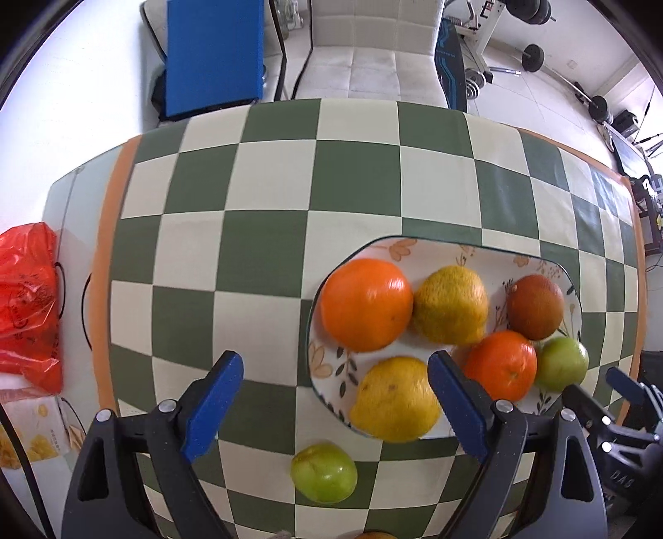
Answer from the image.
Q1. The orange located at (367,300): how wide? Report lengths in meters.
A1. approx. 0.056 m

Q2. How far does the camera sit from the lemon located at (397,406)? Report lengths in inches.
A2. approx. 5.3 in

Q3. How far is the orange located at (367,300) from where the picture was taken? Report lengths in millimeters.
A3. approx. 142 mm

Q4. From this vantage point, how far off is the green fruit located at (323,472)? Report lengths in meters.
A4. approx. 0.151 m

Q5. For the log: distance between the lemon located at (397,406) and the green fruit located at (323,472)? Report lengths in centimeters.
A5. approx. 8.3 cm

